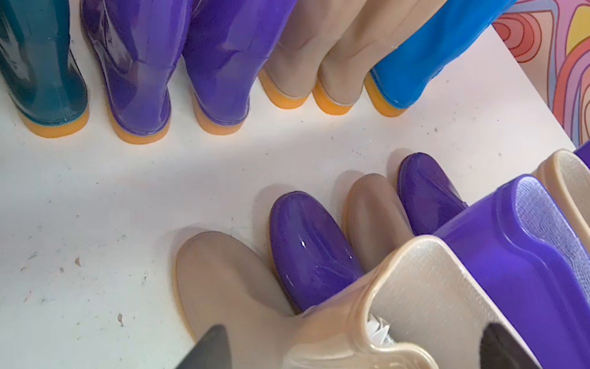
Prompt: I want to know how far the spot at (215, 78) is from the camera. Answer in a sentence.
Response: From where the picture was taken, the spot at (215, 78) is about 0.410 meters away.

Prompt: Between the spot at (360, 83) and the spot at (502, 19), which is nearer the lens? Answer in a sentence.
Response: Of the spot at (502, 19) and the spot at (360, 83), nearest the camera position is the spot at (360, 83).

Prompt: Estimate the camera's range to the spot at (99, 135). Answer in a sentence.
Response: The range from the camera to the spot at (99, 135) is 0.455 meters.

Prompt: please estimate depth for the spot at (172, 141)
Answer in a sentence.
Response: The camera is separated from the spot at (172, 141) by 0.474 meters.

